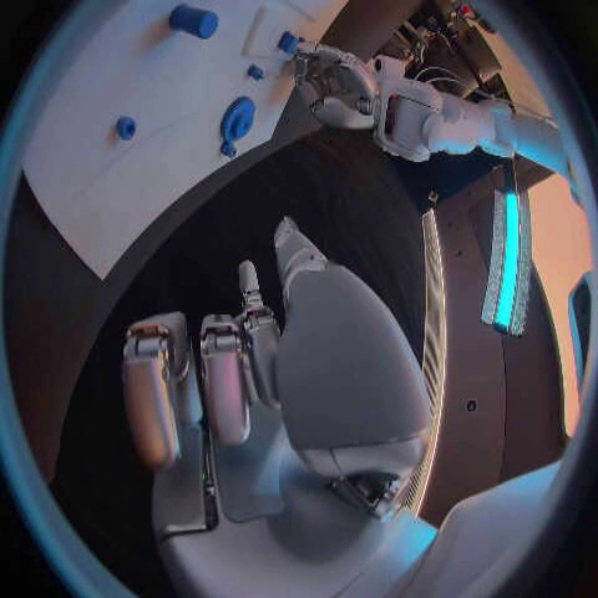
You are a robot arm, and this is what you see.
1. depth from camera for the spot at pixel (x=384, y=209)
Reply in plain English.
It's about 139.6 centimetres away.
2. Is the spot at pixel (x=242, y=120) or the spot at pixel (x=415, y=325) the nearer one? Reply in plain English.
The spot at pixel (x=242, y=120) is closest.
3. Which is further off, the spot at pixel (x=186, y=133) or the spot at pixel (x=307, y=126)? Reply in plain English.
The spot at pixel (x=307, y=126), by depth.
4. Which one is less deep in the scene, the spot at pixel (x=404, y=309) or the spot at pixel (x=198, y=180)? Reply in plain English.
Pretty sure it's the spot at pixel (x=198, y=180).
